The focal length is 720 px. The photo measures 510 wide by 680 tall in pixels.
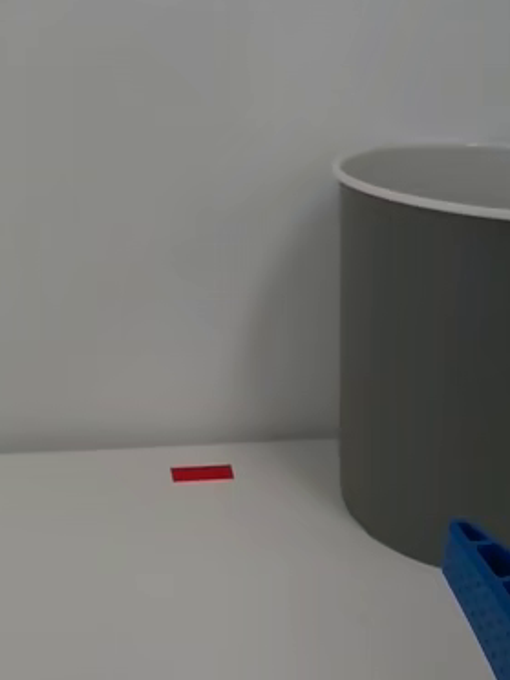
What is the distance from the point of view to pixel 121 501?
500 millimetres

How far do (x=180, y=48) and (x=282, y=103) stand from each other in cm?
7.8

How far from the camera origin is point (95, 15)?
44.6 cm

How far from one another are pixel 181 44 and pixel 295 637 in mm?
368

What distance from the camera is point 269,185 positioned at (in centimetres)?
51.2

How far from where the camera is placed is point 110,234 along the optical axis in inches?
19.84

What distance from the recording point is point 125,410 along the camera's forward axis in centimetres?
56.2

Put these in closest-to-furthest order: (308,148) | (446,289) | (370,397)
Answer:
(446,289)
(370,397)
(308,148)

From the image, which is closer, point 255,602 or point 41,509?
point 255,602

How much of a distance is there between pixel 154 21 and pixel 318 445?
1.098 feet

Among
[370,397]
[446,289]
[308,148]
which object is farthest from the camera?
[308,148]

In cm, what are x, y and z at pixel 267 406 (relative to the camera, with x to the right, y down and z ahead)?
(1.0, 5.4, 58.3)

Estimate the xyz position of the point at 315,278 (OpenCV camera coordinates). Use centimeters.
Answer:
(4.4, -4.6, 54.7)

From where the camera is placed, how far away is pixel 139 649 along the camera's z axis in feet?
1.254

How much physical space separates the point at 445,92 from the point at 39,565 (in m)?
0.415

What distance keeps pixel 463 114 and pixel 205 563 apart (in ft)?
1.159

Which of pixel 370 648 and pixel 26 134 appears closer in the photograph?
pixel 370 648

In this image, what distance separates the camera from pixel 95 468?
0.535 metres

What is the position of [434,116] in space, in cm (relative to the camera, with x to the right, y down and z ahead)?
(12.4, -15.6, 51.5)

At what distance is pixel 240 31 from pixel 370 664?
0.387 meters

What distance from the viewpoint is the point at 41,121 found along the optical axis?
465mm

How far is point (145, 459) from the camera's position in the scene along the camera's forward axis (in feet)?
1.802

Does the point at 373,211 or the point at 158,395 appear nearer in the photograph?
the point at 373,211
